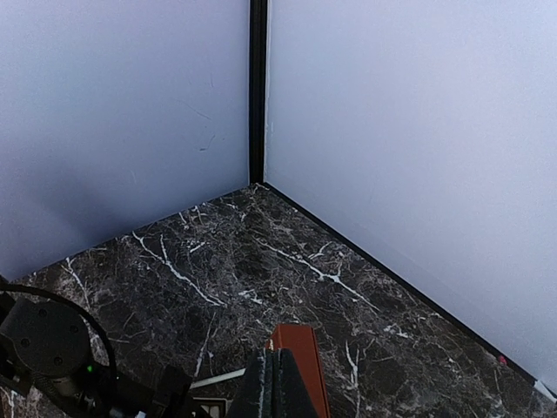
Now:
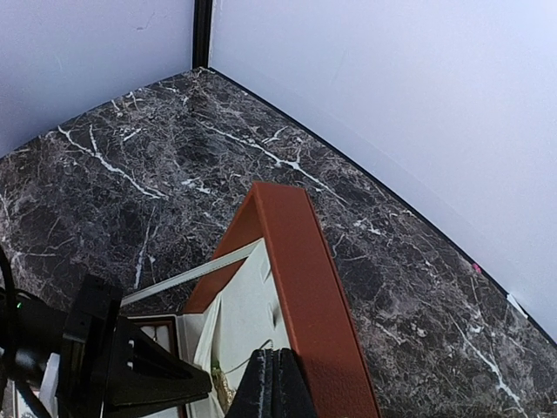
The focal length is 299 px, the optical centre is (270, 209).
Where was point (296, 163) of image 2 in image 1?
[337, 276]
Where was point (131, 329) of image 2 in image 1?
[194, 405]
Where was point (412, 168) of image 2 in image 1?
[440, 274]
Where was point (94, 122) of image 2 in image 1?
[164, 232]
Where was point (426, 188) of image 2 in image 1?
[453, 291]
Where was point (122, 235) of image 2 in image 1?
[187, 333]
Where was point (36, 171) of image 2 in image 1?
[113, 269]
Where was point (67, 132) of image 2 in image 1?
[141, 239]
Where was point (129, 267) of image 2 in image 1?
[191, 359]
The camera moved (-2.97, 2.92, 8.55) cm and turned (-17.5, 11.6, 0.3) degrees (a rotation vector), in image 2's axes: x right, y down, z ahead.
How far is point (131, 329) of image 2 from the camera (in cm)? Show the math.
Match in image 1: (194, 405)
Lens distortion: too large to triangulate
Estimated depth: about 17.4 cm
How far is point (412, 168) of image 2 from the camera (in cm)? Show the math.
Match in image 1: (440, 274)
Lens distortion: too large to triangulate
Estimated depth: about 44.9 cm
